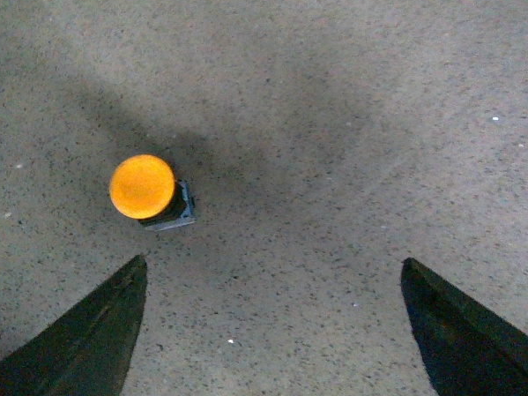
The depth at the yellow button at pixel x=143, y=182 is 0.194 metres.
The side offset from the fingertips to the yellow button at pixel x=143, y=182 works out to 0.065 metres left.
